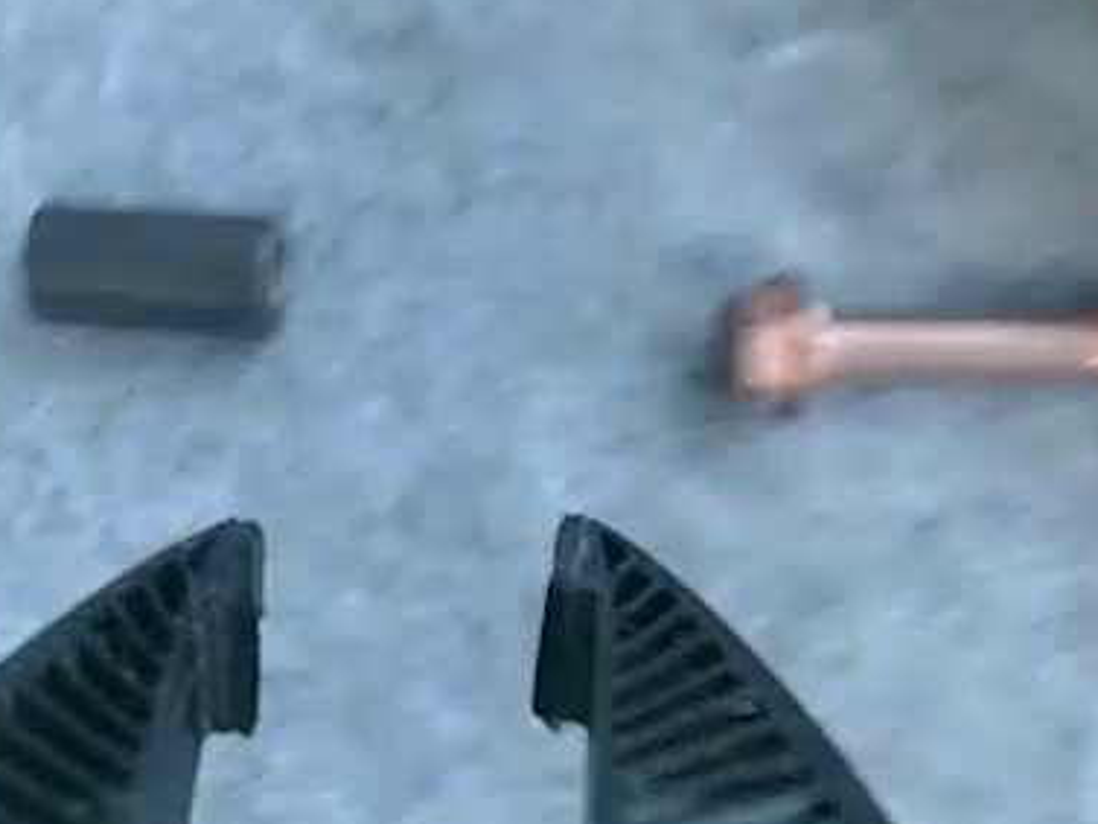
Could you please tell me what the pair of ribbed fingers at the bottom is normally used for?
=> They are normally used for grasping and holding objects.
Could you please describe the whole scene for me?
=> Two dark, ribbed gripper fingers reach in from the bottom of the view, held apart over a mottled pale blue-grey surface. A dark cylinder-like piece lies at the upper left, and a copper-coloured rod with a wider end extends in from the right. The picture is rather blurry.
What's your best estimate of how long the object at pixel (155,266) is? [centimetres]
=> 3.5 cm.
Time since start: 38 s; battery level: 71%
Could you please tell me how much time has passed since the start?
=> 38 seconds have passed since the start.
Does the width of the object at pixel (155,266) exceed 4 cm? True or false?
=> False.
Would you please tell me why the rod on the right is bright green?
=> It's actually copper-pink, not green.
